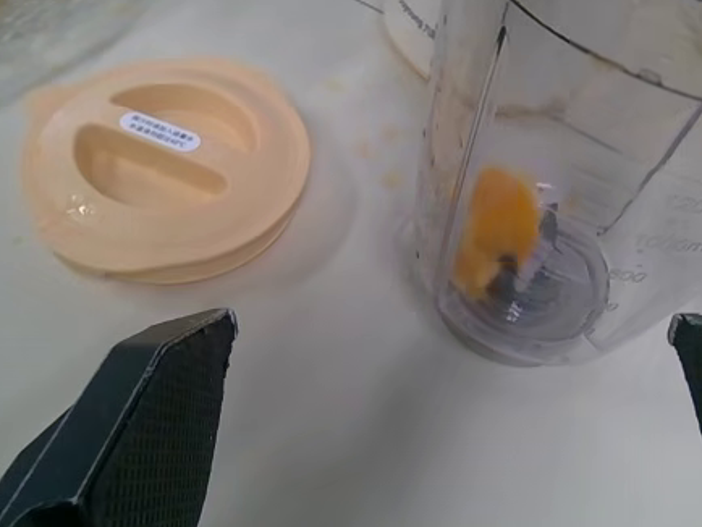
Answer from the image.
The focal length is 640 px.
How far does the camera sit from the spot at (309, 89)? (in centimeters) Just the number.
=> 35.7
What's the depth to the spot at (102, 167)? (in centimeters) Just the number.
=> 28.9
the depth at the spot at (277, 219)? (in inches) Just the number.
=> 11.3
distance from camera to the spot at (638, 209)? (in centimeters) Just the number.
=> 16.7
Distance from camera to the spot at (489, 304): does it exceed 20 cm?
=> yes
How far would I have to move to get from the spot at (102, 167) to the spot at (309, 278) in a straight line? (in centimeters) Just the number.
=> 10.6
